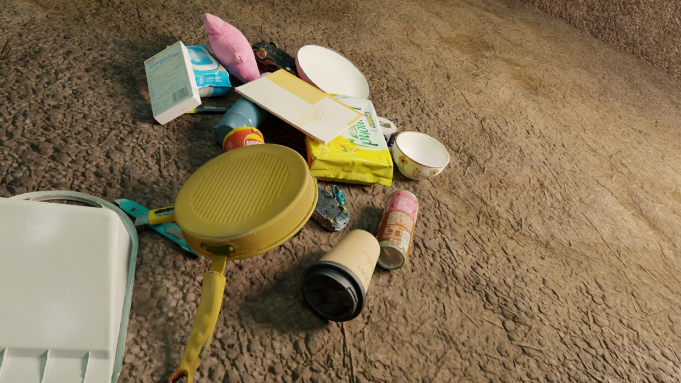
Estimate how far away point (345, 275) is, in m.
0.639
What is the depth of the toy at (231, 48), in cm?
100.8
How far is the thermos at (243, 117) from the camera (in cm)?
93.1
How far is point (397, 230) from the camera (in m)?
0.774
